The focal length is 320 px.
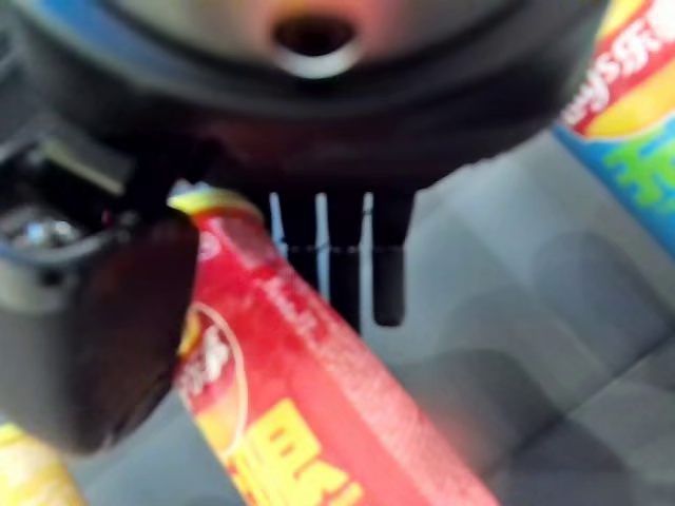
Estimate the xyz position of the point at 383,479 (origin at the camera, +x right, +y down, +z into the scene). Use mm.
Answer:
(13, 58, 85)

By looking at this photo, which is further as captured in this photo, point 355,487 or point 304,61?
point 355,487

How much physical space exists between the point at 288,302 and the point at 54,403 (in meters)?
0.06

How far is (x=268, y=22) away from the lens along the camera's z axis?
0.150 ft

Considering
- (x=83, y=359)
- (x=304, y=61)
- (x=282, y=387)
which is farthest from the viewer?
(x=282, y=387)

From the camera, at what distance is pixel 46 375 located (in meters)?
0.07

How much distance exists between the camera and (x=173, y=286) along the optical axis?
7.7 cm

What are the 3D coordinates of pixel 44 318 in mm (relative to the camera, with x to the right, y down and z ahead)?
(-62, 12, 68)

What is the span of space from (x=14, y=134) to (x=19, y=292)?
0.07m

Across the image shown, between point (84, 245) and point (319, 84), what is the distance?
0.06 m

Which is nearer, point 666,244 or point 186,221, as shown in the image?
point 186,221

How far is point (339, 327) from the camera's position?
9.7 cm

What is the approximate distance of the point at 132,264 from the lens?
7.3cm

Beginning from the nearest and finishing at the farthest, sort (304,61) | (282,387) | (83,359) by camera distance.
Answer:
1. (304,61)
2. (83,359)
3. (282,387)

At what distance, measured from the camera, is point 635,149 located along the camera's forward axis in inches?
5.00

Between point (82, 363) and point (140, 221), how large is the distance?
0.121 feet

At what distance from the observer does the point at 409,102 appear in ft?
0.17

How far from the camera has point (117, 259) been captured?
0.07 metres

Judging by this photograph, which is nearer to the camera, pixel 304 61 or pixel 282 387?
pixel 304 61

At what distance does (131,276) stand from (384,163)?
0.212 ft

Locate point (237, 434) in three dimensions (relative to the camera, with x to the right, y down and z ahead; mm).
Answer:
(-30, 52, 97)

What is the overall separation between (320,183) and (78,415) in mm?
87

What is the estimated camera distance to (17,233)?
0.07 m
